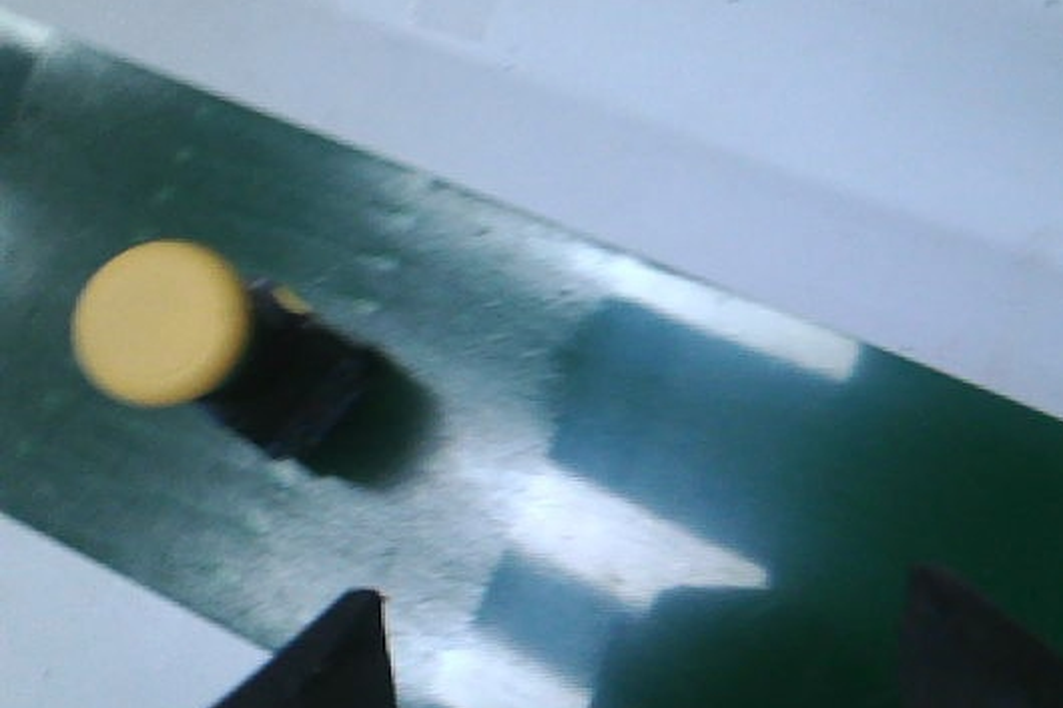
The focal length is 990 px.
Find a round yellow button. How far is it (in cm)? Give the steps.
Location: (163, 313)
Edges: (73, 323), (251, 323)
Span in pixels = 251 - 73 = 178 px
Real span ≈ 3.9 cm
Distance = focal length · real span / span in pixels = 990 · 3.9 / 178 = 21.7 cm
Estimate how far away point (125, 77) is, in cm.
31.4
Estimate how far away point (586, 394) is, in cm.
27.6
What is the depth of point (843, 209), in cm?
35.6
